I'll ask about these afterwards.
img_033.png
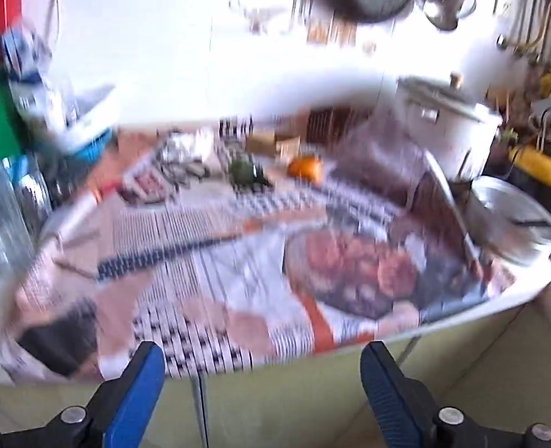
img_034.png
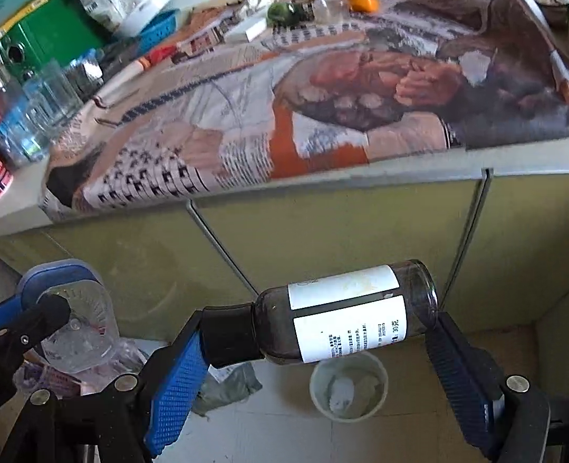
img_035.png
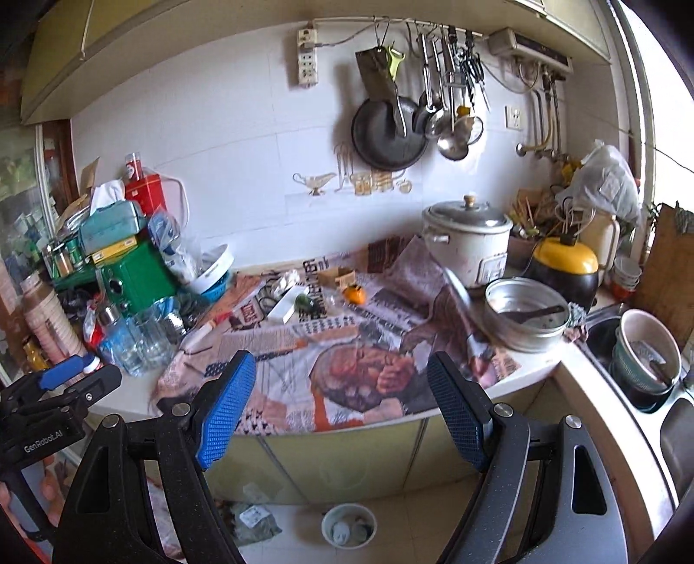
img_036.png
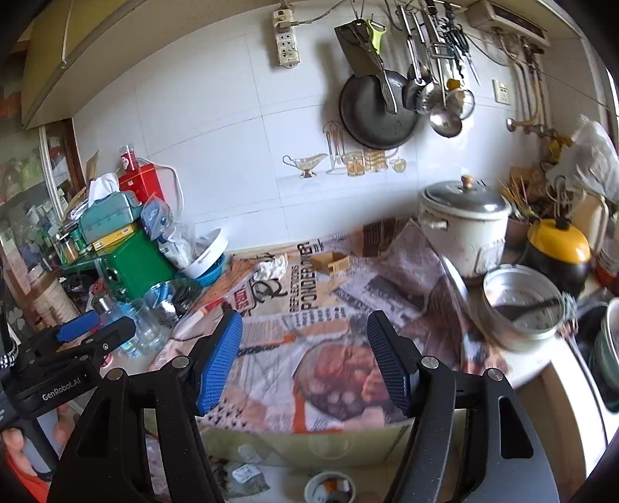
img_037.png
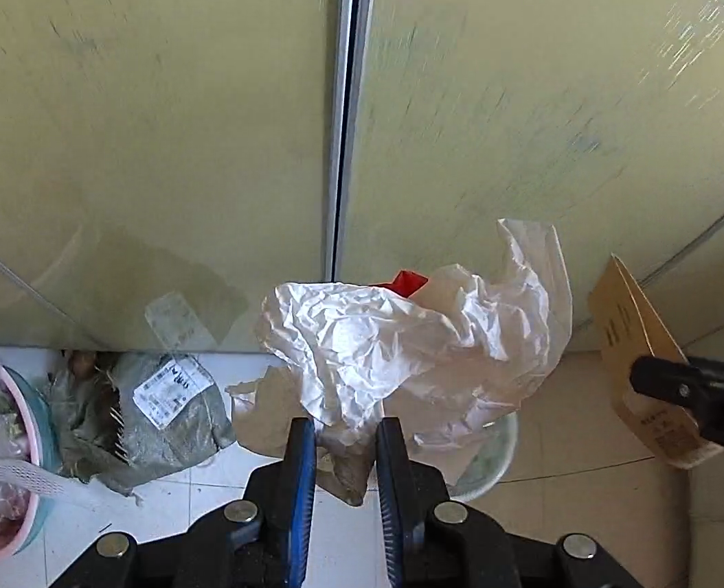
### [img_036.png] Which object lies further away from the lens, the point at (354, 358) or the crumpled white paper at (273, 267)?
The crumpled white paper at (273, 267) is the farther one.

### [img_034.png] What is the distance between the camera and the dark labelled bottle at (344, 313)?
Its depth is about 3.6 inches.

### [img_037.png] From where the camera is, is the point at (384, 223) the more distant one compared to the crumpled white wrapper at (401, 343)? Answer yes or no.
Yes.

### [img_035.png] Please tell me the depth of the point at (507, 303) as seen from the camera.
Estimated at 23.0 inches.

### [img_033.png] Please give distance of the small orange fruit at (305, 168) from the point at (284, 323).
I get 13.4 inches.

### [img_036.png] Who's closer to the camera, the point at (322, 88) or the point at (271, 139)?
The closer one is the point at (322, 88).

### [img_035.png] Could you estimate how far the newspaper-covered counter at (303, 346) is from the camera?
Depth: 22.3 inches.

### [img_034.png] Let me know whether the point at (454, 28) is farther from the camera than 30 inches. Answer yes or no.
No.

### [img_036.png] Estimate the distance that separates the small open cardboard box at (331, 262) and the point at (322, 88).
approx 19.9 inches

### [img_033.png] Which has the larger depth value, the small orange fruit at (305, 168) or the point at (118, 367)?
The small orange fruit at (305, 168) sits farther back.

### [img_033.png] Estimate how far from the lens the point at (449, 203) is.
Roughly 22.0 inches.

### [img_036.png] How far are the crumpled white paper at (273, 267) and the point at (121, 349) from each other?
Around 20.3 inches.

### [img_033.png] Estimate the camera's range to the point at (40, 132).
19.1 inches from the camera.

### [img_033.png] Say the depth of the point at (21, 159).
Close to 17.2 inches.

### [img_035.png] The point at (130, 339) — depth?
The point at (130, 339) sits about 18.7 inches away.

